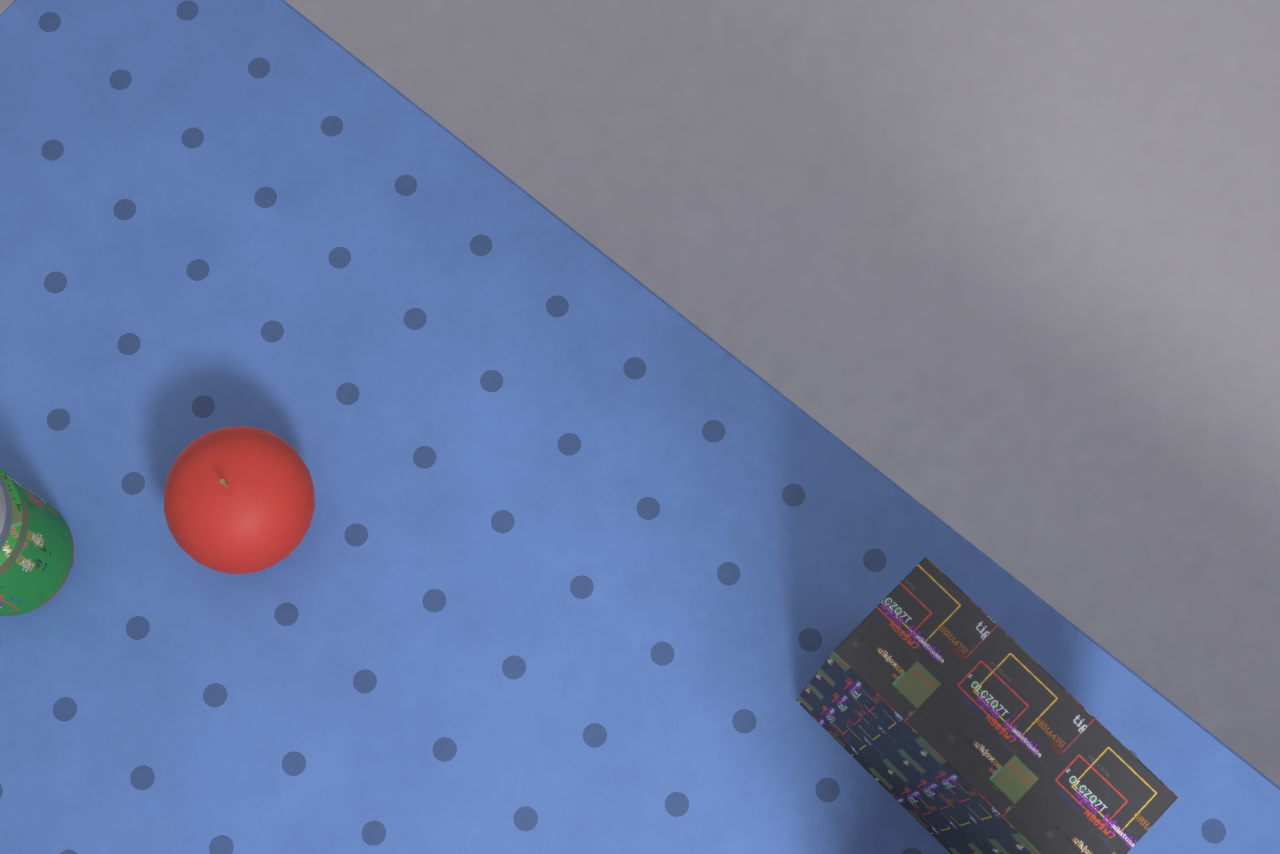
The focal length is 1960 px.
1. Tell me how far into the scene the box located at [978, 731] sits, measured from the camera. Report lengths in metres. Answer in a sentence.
From where the picture was taken, the box located at [978, 731] is about 0.883 metres away.
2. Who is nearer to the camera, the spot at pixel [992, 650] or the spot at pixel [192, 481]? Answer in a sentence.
Comparing the spot at pixel [992, 650] and the spot at pixel [192, 481], the smaller distance from the camera belongs to the spot at pixel [992, 650].
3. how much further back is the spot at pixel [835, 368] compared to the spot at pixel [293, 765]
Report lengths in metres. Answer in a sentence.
The additional distance from the camera to the spot at pixel [835, 368], beyond the spot at pixel [293, 765], is 0.789 metres.
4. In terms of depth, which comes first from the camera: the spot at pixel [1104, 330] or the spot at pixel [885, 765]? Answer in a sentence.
Comparing how far the spot at pixel [1104, 330] and the spot at pixel [885, 765] are from the camera, the nearer is the spot at pixel [885, 765].
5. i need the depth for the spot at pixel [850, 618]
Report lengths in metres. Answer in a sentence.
The camera sees the spot at pixel [850, 618] at a depth of 1.104 metres.
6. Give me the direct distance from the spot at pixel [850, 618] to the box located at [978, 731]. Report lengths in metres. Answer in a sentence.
From the spot at pixel [850, 618] to the box located at [978, 731] it is 0.226 metres.
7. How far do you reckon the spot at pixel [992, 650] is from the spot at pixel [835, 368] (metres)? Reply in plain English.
Straight-line distance, the spot at pixel [992, 650] to the spot at pixel [835, 368]: 0.993 metres.
